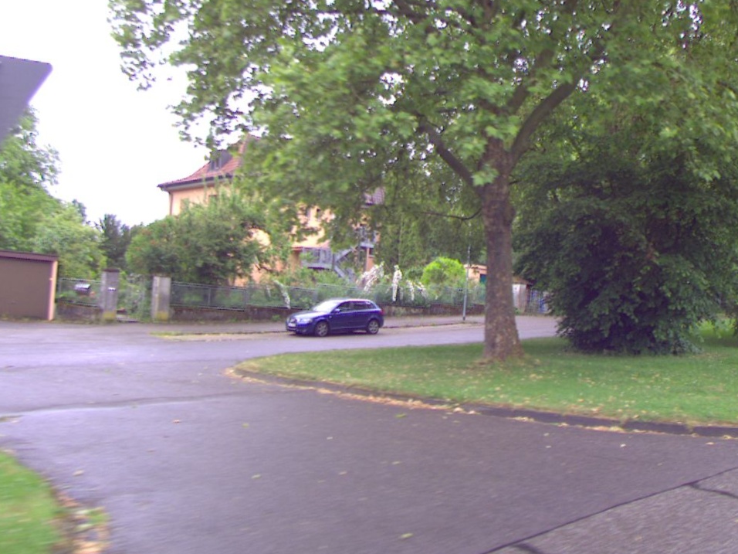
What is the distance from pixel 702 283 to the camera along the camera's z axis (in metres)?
17.9

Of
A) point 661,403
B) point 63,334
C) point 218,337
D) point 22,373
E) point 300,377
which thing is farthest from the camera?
point 218,337

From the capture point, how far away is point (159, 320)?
3079 centimetres

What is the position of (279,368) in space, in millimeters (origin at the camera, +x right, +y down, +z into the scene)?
(-1789, 1791, 15498)

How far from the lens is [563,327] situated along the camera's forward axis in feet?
64.5

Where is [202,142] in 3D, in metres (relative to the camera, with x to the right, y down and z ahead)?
(-3.45, -2.68, 16.23)

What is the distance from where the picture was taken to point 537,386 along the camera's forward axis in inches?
461

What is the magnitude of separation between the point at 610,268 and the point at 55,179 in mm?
45793

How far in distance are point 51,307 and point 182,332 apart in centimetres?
623

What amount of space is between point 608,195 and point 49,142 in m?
48.5

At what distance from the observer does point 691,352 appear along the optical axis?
1828cm

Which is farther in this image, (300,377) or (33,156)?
(33,156)

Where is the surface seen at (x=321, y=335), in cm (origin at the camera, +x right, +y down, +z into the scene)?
(-179, 218, 2957)

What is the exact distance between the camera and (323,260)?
1836 inches

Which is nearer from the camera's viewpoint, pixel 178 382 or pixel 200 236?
pixel 178 382

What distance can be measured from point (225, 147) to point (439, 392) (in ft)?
25.7

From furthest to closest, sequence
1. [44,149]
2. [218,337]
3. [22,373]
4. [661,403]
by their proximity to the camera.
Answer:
[44,149] > [218,337] > [22,373] > [661,403]

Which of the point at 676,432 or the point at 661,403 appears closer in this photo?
the point at 676,432

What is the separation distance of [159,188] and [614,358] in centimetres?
4063

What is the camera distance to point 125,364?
61.6 ft

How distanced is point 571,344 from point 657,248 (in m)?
3.38

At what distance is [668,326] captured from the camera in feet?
57.7

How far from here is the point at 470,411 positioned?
10.9m
